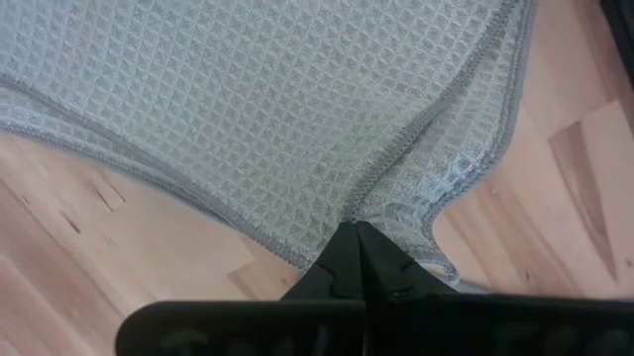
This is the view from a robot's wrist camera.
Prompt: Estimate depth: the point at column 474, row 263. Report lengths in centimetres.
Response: It's roughly 19.4cm from the lens.

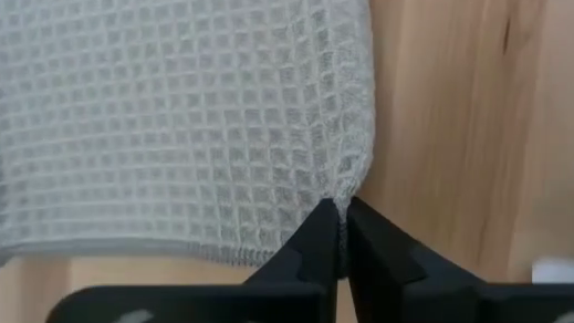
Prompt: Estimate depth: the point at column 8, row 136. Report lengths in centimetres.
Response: It's roughly 15.6cm from the lens.

